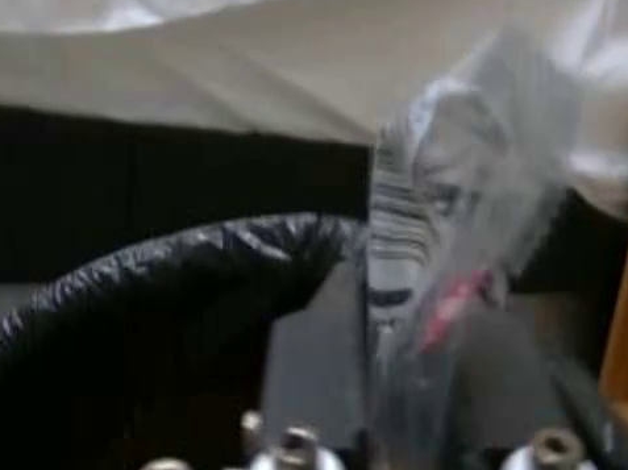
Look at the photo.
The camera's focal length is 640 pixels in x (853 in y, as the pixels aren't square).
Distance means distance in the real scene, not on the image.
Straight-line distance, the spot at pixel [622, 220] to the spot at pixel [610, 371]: 17.2 centimetres.
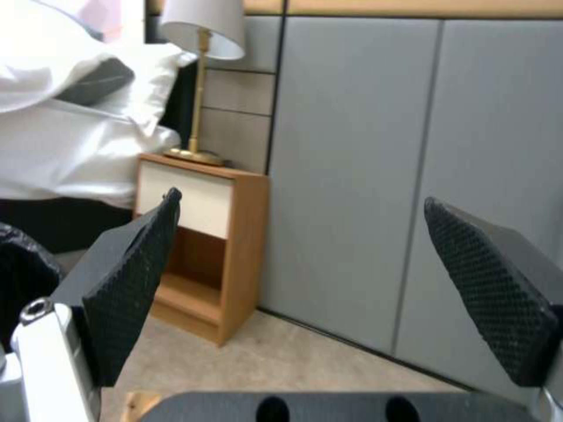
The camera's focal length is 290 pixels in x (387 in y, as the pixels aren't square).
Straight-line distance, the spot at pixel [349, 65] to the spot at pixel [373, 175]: 31.6 centimetres.
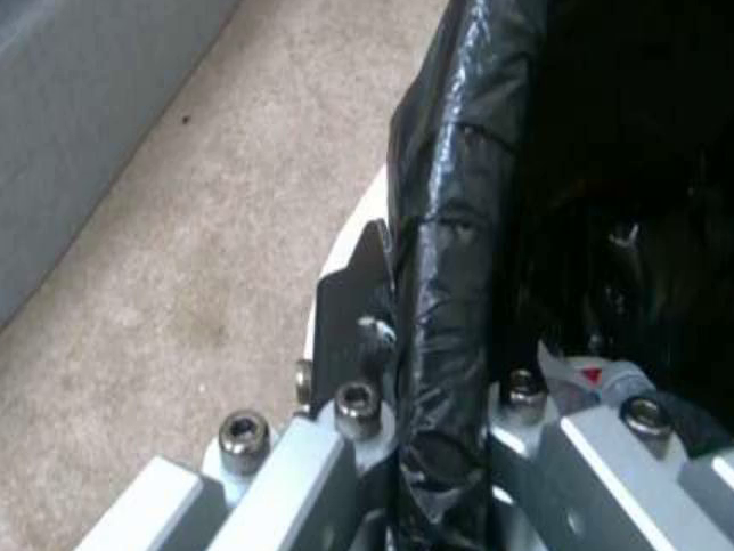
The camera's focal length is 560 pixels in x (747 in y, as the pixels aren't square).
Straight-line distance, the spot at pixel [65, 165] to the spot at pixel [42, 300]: 10.0 centimetres.
